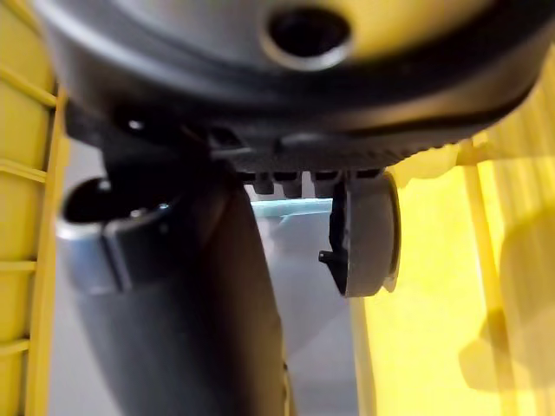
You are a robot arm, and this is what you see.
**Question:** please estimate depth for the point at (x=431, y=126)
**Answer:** 5.7 centimetres, roughly.

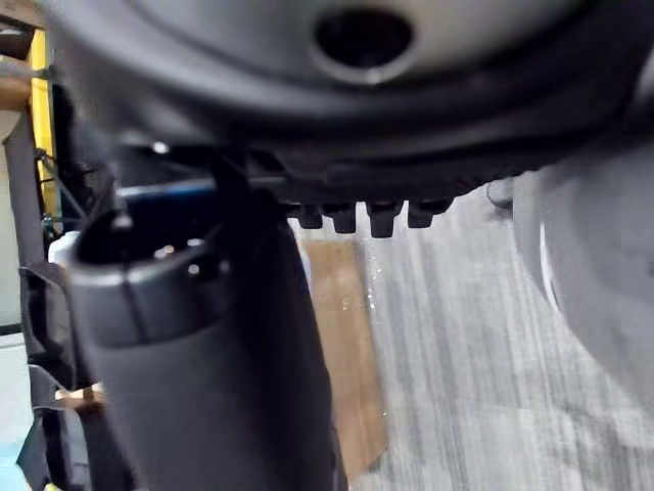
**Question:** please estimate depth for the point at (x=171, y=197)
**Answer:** 5.4 centimetres, roughly.

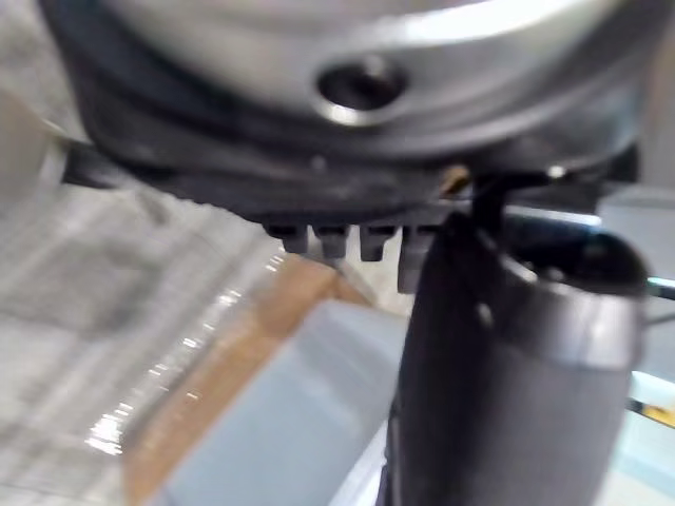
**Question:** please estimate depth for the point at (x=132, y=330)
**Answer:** 61.0 centimetres, roughly.

